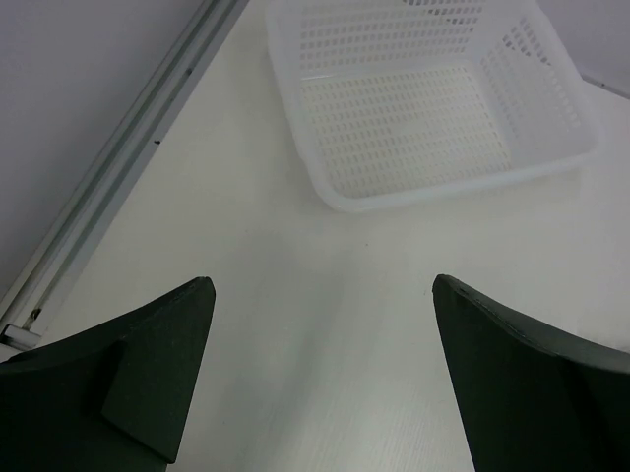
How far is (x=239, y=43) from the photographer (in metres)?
0.512

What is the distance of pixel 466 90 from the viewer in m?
0.542

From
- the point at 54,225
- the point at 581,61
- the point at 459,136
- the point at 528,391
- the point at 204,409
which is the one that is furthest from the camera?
the point at 581,61

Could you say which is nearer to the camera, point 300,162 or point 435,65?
point 300,162

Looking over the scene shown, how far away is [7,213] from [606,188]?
723 mm

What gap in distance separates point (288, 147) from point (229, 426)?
12.39 inches

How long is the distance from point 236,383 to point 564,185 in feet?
1.610

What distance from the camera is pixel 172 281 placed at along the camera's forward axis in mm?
400

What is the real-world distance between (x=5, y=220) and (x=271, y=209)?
25.9 cm

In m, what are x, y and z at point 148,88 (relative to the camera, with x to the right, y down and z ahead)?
(-0.216, -0.186, 0.480)

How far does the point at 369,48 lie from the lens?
0.501m

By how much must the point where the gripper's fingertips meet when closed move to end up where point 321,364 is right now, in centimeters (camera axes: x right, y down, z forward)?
(0.0, 11.3, 24.8)

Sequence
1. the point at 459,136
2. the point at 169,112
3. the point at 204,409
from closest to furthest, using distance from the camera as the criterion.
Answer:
the point at 204,409
the point at 169,112
the point at 459,136

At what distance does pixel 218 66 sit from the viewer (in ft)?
1.625

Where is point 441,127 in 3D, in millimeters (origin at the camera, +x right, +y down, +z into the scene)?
(163, -147, 514)

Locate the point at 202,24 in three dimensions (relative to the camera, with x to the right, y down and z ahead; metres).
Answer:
(-0.162, -0.293, 0.525)

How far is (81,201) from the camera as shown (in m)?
0.423

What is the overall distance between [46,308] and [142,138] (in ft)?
0.696

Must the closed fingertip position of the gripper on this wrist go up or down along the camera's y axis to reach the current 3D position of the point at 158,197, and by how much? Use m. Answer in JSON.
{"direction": "up", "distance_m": 0.063}

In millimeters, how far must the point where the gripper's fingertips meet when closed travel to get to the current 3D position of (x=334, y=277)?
281

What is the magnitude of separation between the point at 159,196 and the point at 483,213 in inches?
15.39

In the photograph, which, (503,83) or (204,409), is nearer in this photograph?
(204,409)

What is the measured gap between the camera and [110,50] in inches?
16.23

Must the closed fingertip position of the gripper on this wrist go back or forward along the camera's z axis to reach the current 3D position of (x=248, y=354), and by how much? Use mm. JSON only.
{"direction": "forward", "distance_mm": 240}

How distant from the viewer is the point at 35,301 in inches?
15.14

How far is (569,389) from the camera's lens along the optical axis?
0.067 metres
